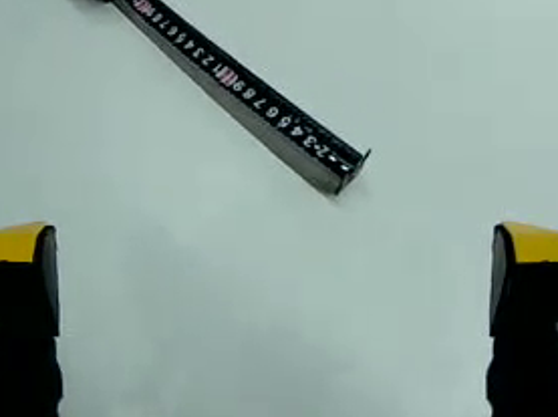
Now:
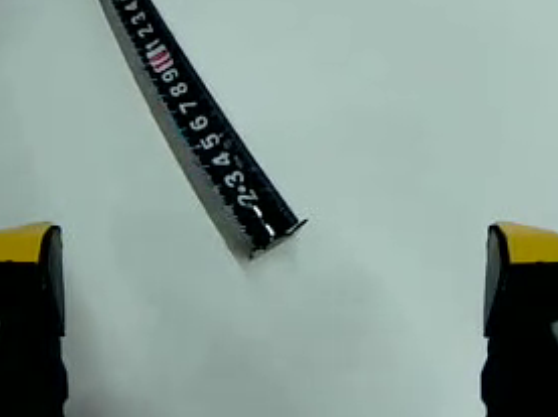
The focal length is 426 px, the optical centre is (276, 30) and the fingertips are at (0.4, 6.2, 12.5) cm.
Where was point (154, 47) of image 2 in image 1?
[219, 69]
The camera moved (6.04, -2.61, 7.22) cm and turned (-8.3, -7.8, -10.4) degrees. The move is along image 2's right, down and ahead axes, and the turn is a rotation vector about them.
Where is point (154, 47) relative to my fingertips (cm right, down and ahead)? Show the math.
In image 1: (219, 69)
Lens distortion: small
Without the rotation = (219, 69) rotated by (8.3, 7.8, 10.4) degrees = (277, 2)
Parallax in x = 277 − 154 = 123 px
Pixels from centre = 277 − 276 = 1 px
Depth = (focal length × move right − pixels from centre × move ahead) ÷ parallax = (426 × 6.04 − 1 × 7.22) ÷ 123 = (2573.04 − 7.22) ÷ 123 = 2565.82 ÷ 123 = 20.9 cm
Right of the camera = (x − centre x) × depth ÷ focal length = (154 − 276) × 20.9 ÷ 426 = -6.0 cm
Down from the camera = (y − centre y) × depth ÷ focal length = (47 − 30) × 20.9 ÷ 426 = 0.8 cm
From the fingertips = (right, down, depth) − fingertips = (-6.0, 0.8, 20.9) − (0.4, 6.2, 12.5) = (-6.4, -5.4, 8.4) cm
Would the fingertips close on that exact spot? no
